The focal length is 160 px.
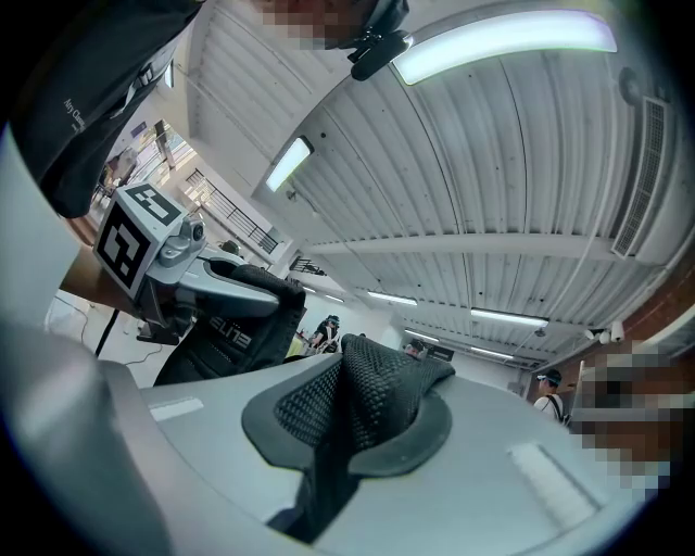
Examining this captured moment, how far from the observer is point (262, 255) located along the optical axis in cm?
331.3

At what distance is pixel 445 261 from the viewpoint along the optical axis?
89.64 inches

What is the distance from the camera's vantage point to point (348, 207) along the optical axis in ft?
7.81

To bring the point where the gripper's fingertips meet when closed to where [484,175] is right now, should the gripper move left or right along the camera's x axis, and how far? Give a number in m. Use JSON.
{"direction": "right", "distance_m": 1.181}

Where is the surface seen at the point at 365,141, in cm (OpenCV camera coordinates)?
(15.8, -132.1, 137.4)

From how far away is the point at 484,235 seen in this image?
150.5cm

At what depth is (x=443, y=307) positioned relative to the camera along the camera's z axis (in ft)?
11.43

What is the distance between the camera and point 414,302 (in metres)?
3.06

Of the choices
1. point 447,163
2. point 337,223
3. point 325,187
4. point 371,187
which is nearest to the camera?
point 447,163

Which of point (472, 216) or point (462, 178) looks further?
point (472, 216)

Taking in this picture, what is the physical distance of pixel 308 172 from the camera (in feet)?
6.80

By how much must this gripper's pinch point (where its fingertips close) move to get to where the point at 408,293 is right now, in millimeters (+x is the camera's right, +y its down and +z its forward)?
(1466, 414, 3806)

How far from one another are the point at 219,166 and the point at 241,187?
733 mm

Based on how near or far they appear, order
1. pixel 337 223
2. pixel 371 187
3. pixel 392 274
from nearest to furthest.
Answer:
pixel 371 187 < pixel 337 223 < pixel 392 274

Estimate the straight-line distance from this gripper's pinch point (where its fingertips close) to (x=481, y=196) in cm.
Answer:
187.4

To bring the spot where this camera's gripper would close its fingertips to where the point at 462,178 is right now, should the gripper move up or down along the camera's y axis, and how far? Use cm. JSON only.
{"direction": "up", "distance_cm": 93.6}

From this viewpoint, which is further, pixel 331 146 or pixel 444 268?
pixel 444 268

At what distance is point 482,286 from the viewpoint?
2249 millimetres

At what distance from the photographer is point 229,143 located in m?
2.06

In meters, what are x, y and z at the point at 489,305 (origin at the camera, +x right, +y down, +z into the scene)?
(2.646, 0.587, 2.553)

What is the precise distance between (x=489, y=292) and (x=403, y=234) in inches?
71.08

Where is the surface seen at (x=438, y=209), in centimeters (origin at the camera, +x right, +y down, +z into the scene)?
(99.1, -73.5, 164.6)

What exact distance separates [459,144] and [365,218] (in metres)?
1.58

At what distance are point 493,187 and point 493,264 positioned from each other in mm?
1136

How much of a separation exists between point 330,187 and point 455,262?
2107mm

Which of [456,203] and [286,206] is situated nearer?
[456,203]

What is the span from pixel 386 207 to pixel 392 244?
58.3 cm
